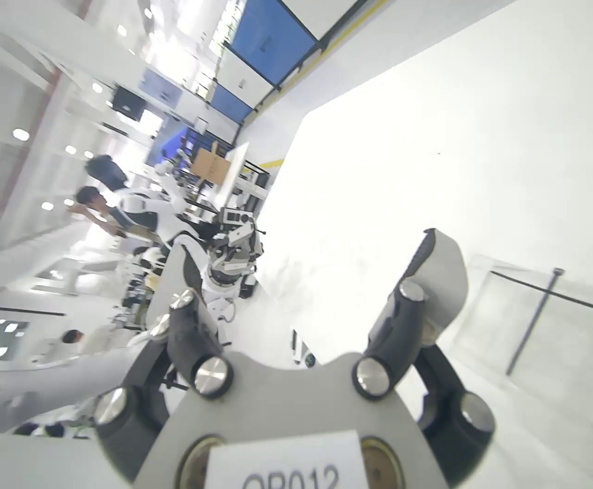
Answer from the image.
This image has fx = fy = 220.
- pixel [311, 273] depth (from camera): 0.43 m
- pixel [116, 49] depth (from camera): 3.60 m
- pixel [135, 128] depth (from camera): 4.58 m
